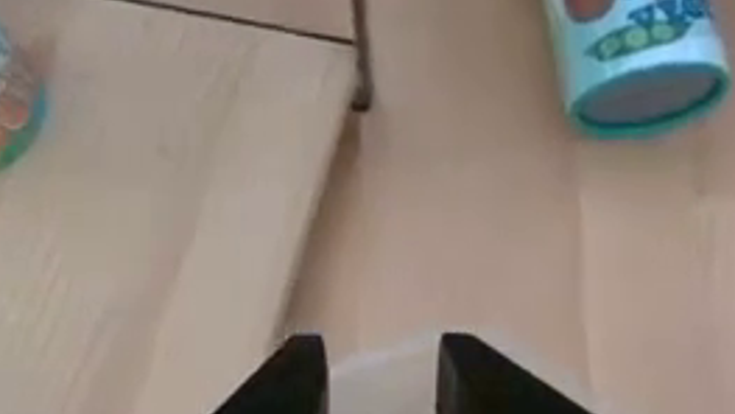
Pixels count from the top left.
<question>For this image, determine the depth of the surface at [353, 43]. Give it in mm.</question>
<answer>373</answer>
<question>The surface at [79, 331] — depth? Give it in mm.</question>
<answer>334</answer>
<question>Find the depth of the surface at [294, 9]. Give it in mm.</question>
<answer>431</answer>
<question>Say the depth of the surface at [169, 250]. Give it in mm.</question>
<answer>343</answer>
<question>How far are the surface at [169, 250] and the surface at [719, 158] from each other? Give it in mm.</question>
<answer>231</answer>
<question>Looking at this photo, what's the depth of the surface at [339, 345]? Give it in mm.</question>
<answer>371</answer>
